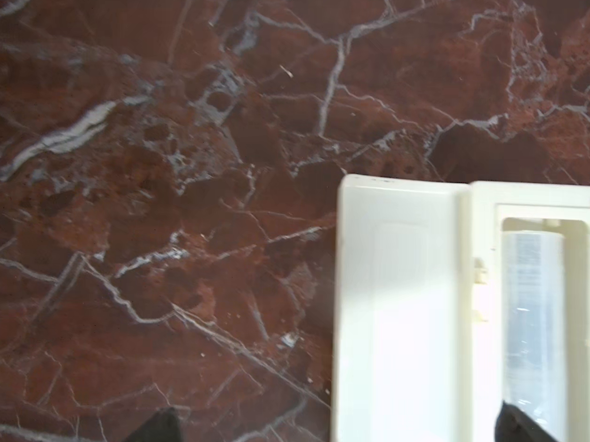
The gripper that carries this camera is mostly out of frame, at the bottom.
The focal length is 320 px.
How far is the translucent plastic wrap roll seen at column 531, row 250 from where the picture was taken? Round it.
From where the picture was taken, the translucent plastic wrap roll is about 19 cm away.

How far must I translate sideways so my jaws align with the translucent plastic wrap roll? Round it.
The arm's lateral step to align the jaws with the translucent plastic wrap roll is 12 cm to the right.

